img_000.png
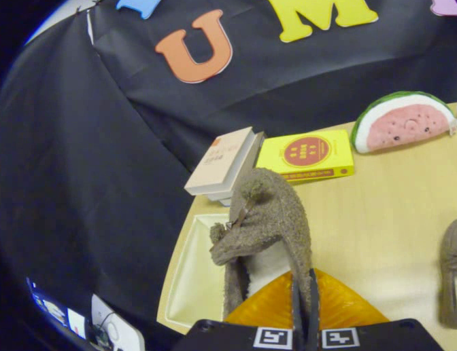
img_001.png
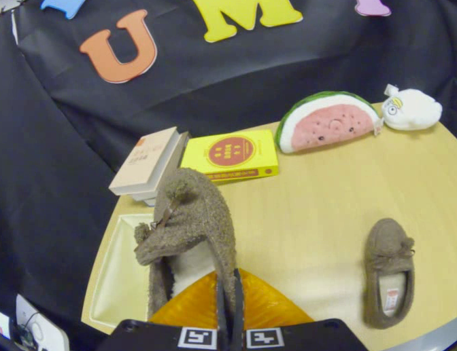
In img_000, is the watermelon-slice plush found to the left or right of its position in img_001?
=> Right.
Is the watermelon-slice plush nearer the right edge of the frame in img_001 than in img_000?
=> No.
